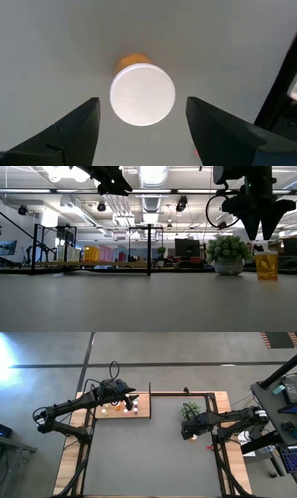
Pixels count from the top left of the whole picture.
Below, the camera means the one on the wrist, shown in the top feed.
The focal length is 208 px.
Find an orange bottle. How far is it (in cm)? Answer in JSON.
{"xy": [141, 93], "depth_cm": 14.5}
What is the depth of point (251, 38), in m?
0.196
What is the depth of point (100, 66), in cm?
20.0
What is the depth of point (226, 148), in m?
0.071
